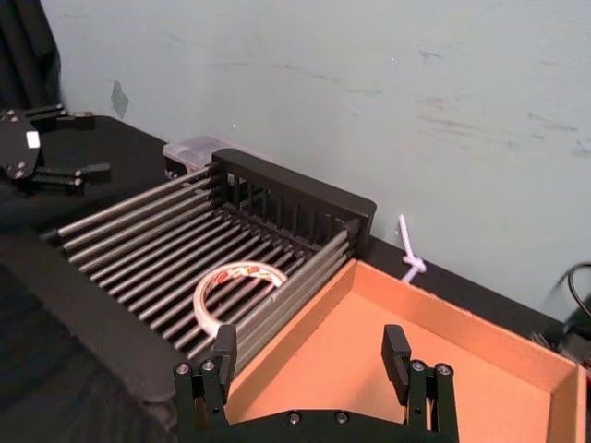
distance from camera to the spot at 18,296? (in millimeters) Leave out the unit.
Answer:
352
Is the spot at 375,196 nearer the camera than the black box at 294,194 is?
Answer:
No
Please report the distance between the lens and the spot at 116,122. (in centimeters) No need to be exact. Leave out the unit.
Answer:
78
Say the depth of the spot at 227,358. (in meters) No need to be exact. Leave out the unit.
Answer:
0.16
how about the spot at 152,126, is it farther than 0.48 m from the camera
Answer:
Yes
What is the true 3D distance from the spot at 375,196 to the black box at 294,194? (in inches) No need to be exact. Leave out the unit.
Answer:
5
